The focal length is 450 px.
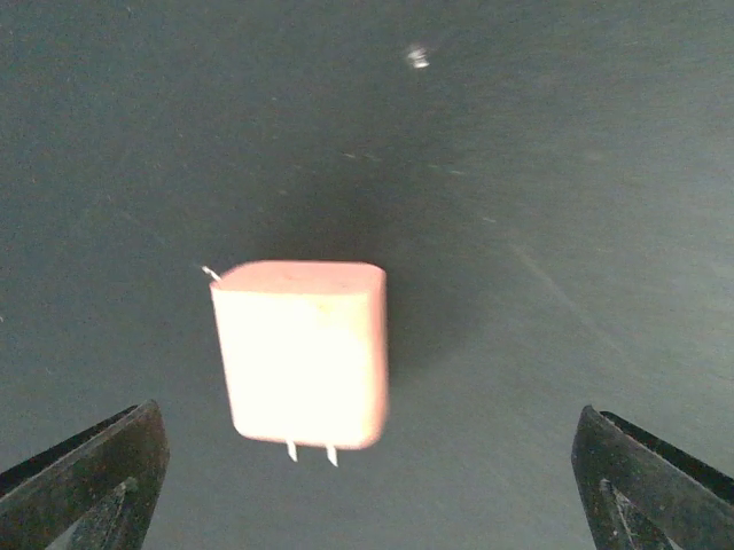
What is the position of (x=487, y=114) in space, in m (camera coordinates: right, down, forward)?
(0.029, -0.039, 0.106)

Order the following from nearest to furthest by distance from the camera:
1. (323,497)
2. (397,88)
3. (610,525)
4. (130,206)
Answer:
(610,525), (397,88), (130,206), (323,497)

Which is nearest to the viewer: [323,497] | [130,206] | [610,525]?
[610,525]

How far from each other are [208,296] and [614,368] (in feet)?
0.392

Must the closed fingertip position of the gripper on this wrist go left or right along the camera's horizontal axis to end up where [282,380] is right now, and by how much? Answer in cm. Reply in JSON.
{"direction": "left", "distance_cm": 2.2}

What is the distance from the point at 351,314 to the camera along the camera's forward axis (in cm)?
10.3

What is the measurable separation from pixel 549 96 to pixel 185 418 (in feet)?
0.501

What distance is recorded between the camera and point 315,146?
118 millimetres

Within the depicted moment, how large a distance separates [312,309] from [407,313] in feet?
0.111

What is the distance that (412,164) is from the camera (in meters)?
0.114

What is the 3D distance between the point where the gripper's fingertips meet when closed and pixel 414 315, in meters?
0.041

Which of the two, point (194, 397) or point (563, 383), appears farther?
point (194, 397)

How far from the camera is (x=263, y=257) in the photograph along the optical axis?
0.132 m

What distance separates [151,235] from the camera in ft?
0.452

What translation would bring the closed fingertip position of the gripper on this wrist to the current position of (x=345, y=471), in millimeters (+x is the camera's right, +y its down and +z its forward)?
(-8, 32, 56)

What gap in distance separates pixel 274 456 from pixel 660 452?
0.120 meters

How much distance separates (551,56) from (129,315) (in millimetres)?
145

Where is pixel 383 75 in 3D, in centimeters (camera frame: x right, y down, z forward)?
(0.4, -4.9, 10.8)

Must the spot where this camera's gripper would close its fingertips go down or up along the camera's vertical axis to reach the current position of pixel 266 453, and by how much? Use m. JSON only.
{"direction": "down", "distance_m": 0.028}

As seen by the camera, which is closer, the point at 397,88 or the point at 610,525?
the point at 610,525

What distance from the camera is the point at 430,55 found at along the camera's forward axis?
10.5 centimetres

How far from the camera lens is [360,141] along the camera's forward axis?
0.115 metres

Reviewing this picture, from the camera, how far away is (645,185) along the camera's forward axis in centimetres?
10.4

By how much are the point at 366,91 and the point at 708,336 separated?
0.105 meters

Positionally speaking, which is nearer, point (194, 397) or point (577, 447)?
point (577, 447)

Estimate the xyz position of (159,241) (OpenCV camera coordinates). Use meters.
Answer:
(-0.064, -0.012, 0.138)

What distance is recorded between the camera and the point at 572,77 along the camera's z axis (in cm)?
10.0
